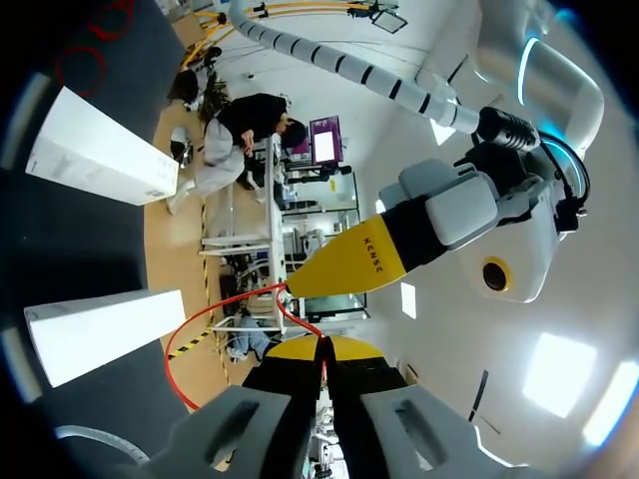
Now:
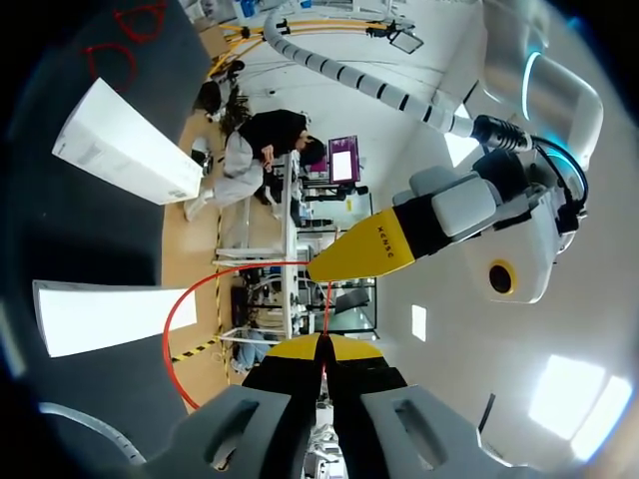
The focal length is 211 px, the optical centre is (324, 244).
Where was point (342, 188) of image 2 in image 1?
[325, 168]
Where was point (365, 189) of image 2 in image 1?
[349, 168]
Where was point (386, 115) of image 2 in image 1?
[369, 95]
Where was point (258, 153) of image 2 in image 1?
[238, 139]
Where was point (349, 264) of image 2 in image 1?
[335, 280]
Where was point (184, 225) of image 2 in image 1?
[167, 219]
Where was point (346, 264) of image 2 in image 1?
[332, 280]
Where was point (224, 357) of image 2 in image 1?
[218, 348]
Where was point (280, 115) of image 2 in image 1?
[259, 99]
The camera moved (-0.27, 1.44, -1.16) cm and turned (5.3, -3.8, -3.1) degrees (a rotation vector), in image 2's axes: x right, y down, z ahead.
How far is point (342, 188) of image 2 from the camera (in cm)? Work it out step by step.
In image 1: (325, 168)
Lens distortion: small
Without the rotation = (325, 168) rotated by (-5.3, 3.8, 3.1) degrees = (342, 190)
Parallax in y = 190 − 188 = 2 px, too small to triangulate
Estimated depth ≈ 322.4 cm
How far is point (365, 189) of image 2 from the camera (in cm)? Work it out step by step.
In image 1: (349, 168)
Lens distortion: small
Without the rotation = (349, 168) rotated by (-5.3, 3.8, 3.1) degrees = (366, 191)
Parallax in y = 191 − 189 = 2 px, too small to triangulate
Estimated depth ≈ 343.1 cm
